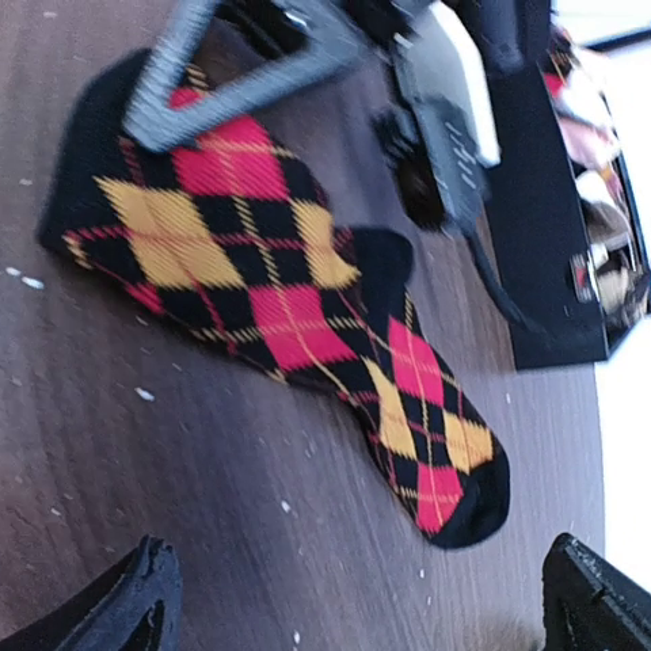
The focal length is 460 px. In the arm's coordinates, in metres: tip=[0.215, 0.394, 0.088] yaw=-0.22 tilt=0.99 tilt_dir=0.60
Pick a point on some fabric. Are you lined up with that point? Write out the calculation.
Fabric: pixel (214, 231)
Where the gripper would land if it went straight down: (200, 520)
Error right in the image: about -0.009 m (measured parallel to the ground, though from here the point appears right of the landing spot)
Error up in the image: about 0.096 m
Image right, in the arm's axes = (cos(yaw), sin(yaw)) = (cos(-0.22), sin(-0.22)) = (0.976, -0.218)
Image up, in the arm's axes = (-sin(yaw), cos(yaw)) = (0.218, 0.976)
Move = error right * image right + error up * image up = -0.009 * (0.976, -0.218) + 0.096 * (0.218, 0.976) = (0.012, 0.096) m
Goal = tip + move = (0.215, 0.394) + (0.012, 0.096) = (0.227, 0.490) m
Distance to move = sqrt(0.012^2 + 0.096^2) = 0.097 m
Lined up (within 0.02 m)? 0.097 >= 0.02, so no
